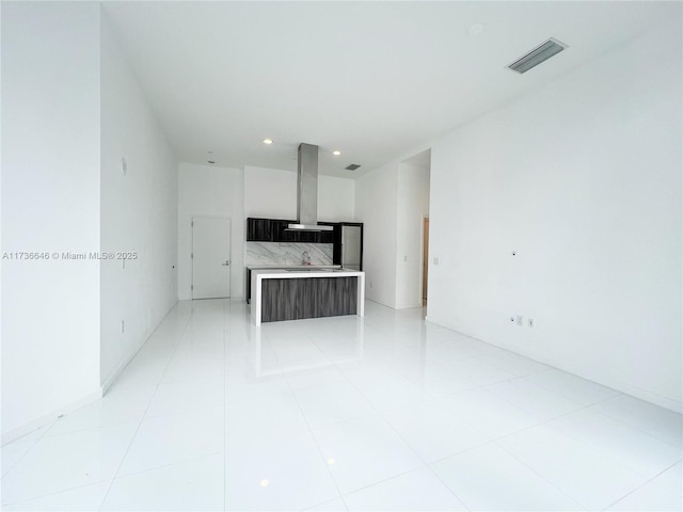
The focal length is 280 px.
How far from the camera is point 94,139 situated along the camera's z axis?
2.11 meters

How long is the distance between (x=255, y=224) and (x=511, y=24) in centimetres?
528

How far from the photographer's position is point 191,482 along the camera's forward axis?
143cm

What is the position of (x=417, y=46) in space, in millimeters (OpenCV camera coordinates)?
(681, -1871, 2520)

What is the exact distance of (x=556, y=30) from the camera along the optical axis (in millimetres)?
2316

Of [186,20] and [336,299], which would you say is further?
[336,299]

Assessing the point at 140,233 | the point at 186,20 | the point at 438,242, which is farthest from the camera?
the point at 438,242

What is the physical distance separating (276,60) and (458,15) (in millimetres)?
1631

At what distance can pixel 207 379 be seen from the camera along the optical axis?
2562 millimetres

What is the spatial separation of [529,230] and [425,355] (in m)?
1.87

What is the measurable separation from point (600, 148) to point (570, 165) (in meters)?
0.26

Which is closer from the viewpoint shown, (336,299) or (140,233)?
(140,233)

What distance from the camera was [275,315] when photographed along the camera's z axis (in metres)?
4.66

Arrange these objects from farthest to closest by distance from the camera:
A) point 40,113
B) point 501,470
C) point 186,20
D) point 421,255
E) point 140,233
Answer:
point 421,255 > point 140,233 > point 186,20 > point 40,113 > point 501,470

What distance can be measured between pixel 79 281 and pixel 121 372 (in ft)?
3.55

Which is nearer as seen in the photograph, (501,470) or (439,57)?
(501,470)

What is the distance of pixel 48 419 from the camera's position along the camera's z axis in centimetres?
191

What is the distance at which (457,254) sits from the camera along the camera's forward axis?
166 inches

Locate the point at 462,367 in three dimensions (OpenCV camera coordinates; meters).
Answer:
(1.27, 1.17, 2.95)

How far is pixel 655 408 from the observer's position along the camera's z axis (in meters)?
2.26

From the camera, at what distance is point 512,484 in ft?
4.79

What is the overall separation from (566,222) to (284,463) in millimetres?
3305

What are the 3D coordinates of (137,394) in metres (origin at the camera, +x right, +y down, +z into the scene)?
(-1.66, 1.12, 2.29)
